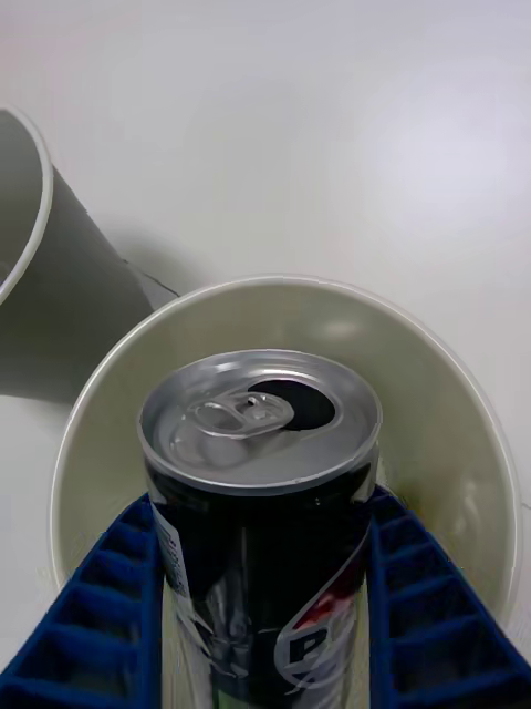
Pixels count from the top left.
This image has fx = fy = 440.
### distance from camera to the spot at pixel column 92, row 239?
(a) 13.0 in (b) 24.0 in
a

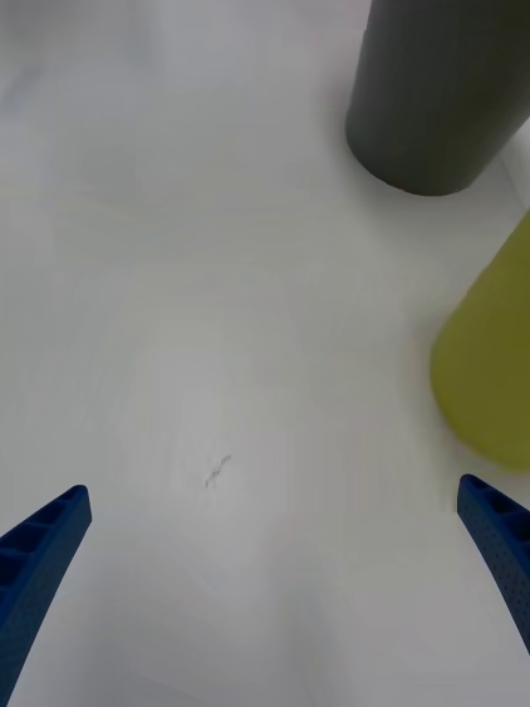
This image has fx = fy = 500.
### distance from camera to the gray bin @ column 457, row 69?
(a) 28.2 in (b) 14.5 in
b

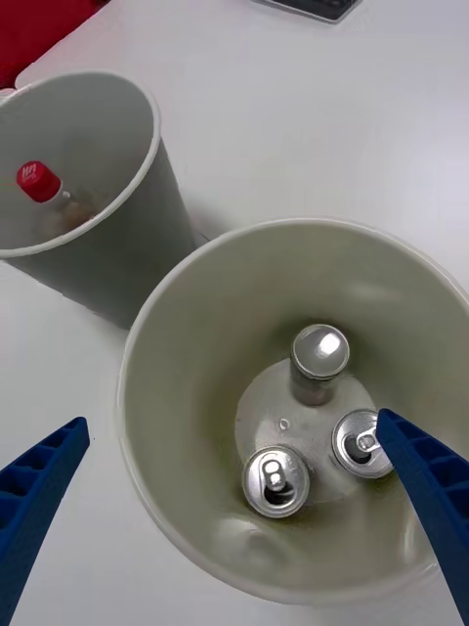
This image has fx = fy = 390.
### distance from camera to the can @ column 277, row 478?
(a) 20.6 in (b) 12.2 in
b

